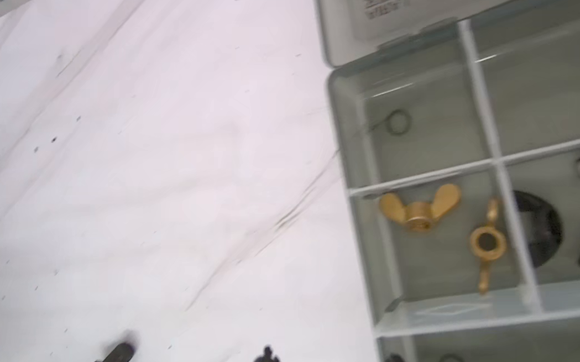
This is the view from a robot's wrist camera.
how far away is the spot at (108, 48) from the camera in this shot That's 36.9 centimetres.
the spot at (479, 279) or the spot at (188, 73) nearer to camera The spot at (479, 279) is the nearer one.
what is distance of the spot at (222, 16) to the camera That's 30.5 centimetres.
Is the camera closer to the spot at (223, 37) than to the spot at (549, 125)? True or false? False.
Let me check the distance from the spot at (549, 125) to the spot at (502, 232). roughly 6.1 centimetres
Where along the depth axis is the spot at (502, 232), counting from the camera? The depth is 19.5 centimetres.
Length of the straight line joining the spot at (188, 73) and the spot at (479, 279)? Around 26.4 centimetres, point to point.
